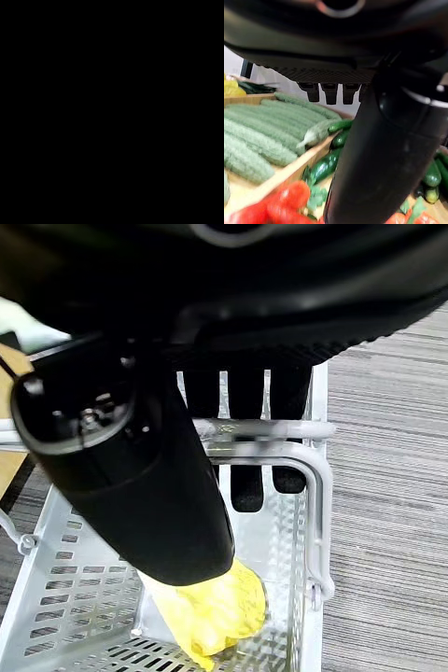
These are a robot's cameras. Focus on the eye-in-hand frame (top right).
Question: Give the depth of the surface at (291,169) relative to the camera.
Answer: roughly 23 cm

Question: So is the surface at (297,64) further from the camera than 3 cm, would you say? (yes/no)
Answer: yes

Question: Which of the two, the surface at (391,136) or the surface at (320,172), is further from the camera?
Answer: the surface at (320,172)

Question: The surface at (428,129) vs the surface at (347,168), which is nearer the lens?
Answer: the surface at (428,129)

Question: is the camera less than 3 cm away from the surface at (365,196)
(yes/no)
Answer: no

